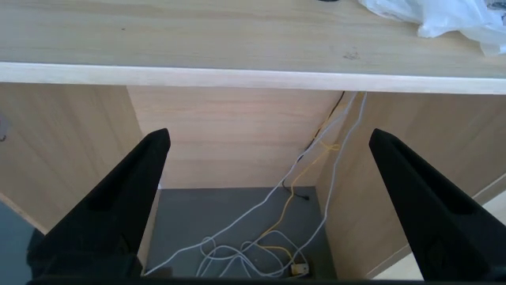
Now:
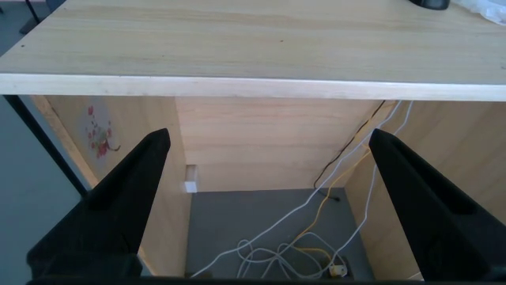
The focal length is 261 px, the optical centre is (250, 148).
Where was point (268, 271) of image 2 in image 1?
[228, 269]
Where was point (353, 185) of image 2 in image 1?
[323, 184]
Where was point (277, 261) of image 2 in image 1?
[238, 259]
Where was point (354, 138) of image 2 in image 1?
[316, 136]
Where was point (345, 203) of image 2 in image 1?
[314, 202]
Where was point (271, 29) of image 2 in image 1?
[128, 19]
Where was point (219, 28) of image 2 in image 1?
[75, 17]
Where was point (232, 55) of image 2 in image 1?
[64, 43]
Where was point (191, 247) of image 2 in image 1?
[153, 243]
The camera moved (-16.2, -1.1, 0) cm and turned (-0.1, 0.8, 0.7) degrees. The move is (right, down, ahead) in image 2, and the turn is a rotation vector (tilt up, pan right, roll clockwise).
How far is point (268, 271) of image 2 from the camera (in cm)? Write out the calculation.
Same point in image 1: (228, 269)
Lens distortion: small
With the camera's turn undone = (228, 269) rotated by (0.1, -0.8, -0.7) degrees = (226, 269)
Disparity in x = 226 - 268 = -42 px
Pixels from centre = 226 - 250 = -24 px
Depth = (focal length * move right - pixels from centre * move ahead) / disparity = (261 * (-16.2) - (-24) * 0) / (-42) = (-4228.2 - 0) / (-42) = -4228.2 / (-42) = 100.7 cm
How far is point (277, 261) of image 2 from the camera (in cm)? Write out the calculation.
Same point in image 1: (238, 259)
Lens distortion: small
With the camera's turn undone = (238, 259) rotated by (0.1, -0.8, -0.7) degrees = (236, 259)
Disparity in x = 236 - 277 = -41 px
Pixels from centre = 236 - 250 = -14 px
Depth = (focal length * move right - pixels from centre * move ahead) / disparity = (261 * (-16.2) - (-14) * 0) / (-41) = (-4228.2 - 0) / (-41) = -4228.2 / (-41) = 103.1 cm
